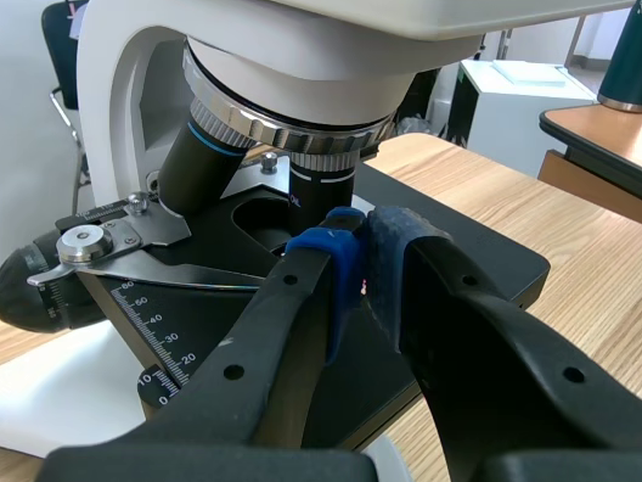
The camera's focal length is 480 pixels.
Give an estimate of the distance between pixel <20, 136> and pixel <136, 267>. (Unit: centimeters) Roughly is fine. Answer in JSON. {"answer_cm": 122}
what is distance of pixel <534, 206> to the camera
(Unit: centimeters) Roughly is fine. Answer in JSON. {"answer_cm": 59}
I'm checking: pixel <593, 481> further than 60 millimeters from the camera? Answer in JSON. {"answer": false}
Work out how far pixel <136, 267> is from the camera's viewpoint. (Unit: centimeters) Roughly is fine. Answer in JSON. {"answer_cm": 17}
